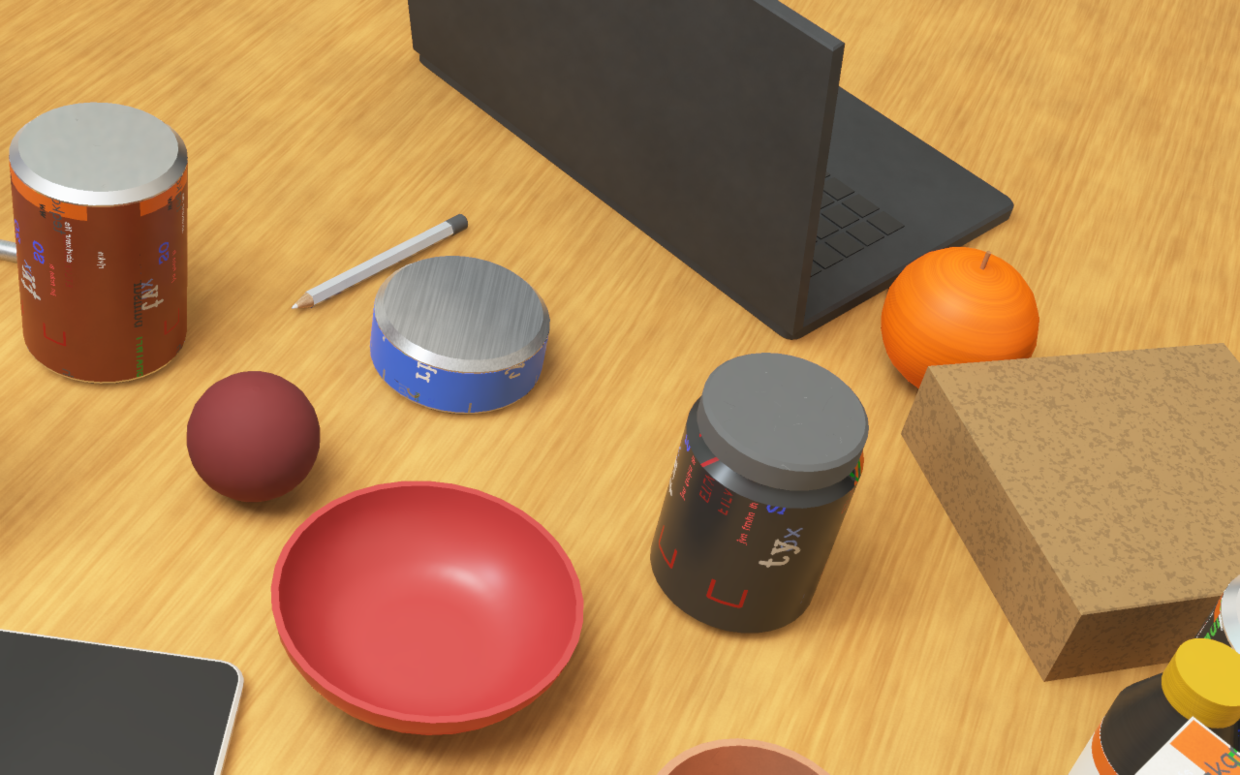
> Need depth of the laptop at (716, 140) from the camera.
1) 824 millimetres 2) 1680 millimetres 3) 3424 millimetres 4) 6981 millimetres
1
> Need depth of the box at (1091, 494) from the camera.
1) 761 millimetres 2) 1273 millimetres
1
> Need depth of the jar at (759, 492) from the camera.
1) 665 millimetres 2) 394 millimetres
1
> Need depth of point (607, 172) from the camera.
1) 1986 millimetres 2) 919 millimetres
2
> Need depth of point (446, 3) from the camera.
1) 948 millimetres 2) 2954 millimetres 3) 1674 millimetres
1
